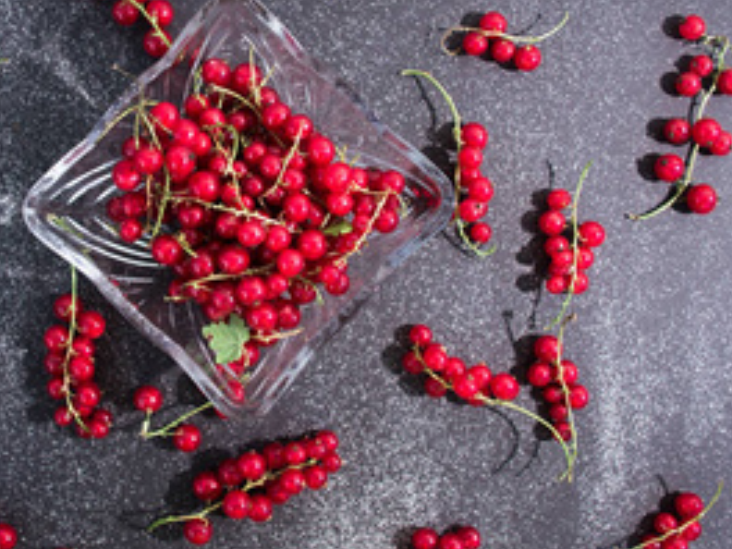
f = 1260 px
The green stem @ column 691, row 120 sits 17.4 inches from the camera.
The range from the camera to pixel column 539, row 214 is 17.2 inches.
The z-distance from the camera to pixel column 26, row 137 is 16.9 inches.
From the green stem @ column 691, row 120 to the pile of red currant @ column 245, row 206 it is 6.7 inches.
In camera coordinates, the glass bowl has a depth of 16.0 inches.
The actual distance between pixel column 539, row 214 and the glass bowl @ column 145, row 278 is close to 5.4 inches.
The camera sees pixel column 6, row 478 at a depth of 16.9 inches.
